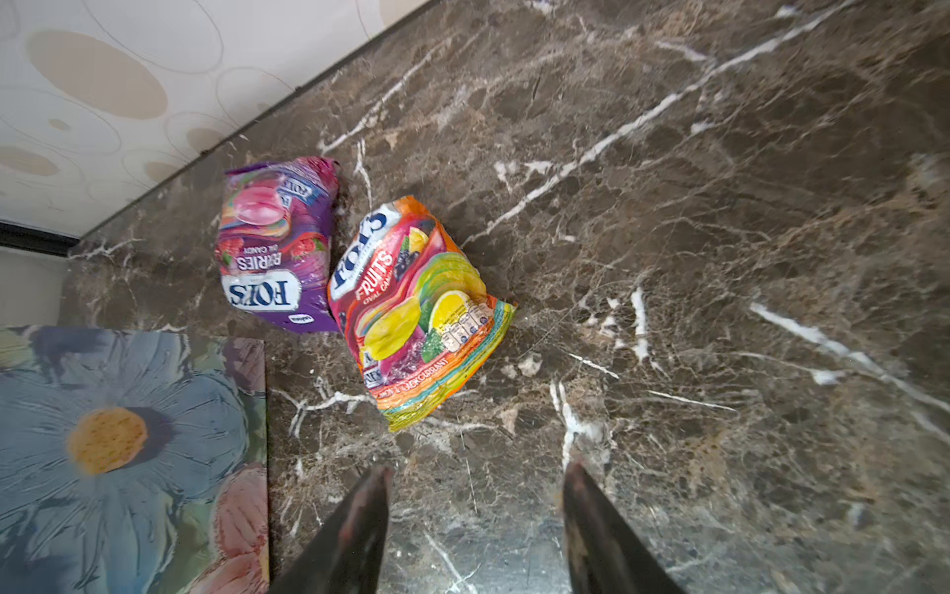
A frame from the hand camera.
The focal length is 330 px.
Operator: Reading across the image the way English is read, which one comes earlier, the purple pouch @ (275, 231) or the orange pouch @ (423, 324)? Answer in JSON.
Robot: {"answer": "the purple pouch"}
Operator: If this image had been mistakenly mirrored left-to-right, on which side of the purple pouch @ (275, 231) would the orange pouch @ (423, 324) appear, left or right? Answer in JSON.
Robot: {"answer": "left"}
